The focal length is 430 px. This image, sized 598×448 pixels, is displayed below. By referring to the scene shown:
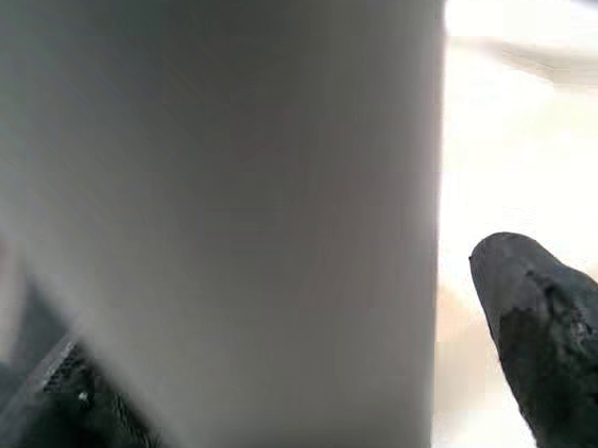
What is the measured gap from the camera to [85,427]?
2.65 inches

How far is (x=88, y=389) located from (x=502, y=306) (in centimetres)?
7.1

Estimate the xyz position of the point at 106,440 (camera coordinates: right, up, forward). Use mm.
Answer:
(-32, -36, 73)

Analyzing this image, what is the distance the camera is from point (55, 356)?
7.6 centimetres

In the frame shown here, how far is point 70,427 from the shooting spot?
0.214ft

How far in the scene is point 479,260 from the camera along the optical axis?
3.80 inches

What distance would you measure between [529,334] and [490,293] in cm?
1.7

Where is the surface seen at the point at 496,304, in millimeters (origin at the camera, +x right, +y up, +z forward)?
(37, -15, 81)

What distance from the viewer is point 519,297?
72 millimetres

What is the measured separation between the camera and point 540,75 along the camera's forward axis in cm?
25.3

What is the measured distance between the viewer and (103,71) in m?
0.087

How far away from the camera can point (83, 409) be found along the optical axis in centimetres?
6.6

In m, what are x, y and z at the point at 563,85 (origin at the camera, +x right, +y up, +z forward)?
(0.149, 0.078, 0.242)

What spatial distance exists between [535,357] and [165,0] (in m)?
0.095

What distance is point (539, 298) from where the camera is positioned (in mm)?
69

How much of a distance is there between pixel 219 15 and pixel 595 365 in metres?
0.092
